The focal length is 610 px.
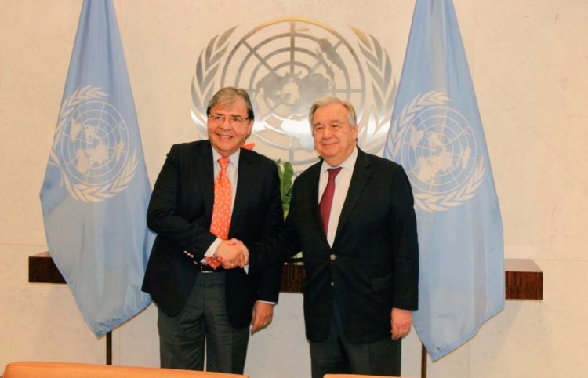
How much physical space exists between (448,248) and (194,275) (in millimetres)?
1227

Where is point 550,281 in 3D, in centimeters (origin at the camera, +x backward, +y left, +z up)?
(-343, -143, -51)

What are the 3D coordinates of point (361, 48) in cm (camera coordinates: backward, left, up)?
(-346, -38, 79)

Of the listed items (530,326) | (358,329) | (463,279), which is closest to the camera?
(358,329)

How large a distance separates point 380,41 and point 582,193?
140cm

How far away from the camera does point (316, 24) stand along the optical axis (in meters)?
3.47

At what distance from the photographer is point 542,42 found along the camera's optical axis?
336 cm

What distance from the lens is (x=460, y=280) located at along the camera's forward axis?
2928 mm

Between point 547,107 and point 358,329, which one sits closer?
point 358,329

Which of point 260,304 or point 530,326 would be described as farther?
point 530,326

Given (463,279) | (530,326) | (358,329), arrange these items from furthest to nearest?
1. (530,326)
2. (463,279)
3. (358,329)

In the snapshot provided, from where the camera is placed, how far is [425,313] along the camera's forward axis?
2.94 metres

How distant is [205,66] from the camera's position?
3.53m

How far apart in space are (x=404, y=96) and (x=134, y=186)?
4.72 feet

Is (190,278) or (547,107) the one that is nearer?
(190,278)

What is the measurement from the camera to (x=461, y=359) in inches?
139

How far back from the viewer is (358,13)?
3.46 m

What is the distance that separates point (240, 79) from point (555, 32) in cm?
176

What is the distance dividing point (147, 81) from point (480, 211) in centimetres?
200

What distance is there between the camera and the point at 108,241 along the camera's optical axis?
10.3ft

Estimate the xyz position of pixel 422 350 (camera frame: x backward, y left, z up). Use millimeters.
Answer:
(-3250, -678, -857)

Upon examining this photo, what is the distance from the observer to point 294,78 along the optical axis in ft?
11.4

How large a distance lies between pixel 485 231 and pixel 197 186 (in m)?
1.40
